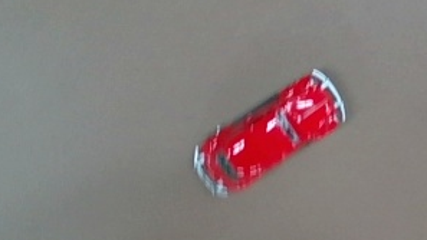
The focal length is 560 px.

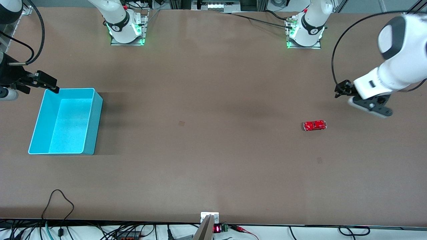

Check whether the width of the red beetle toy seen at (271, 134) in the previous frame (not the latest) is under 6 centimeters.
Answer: yes
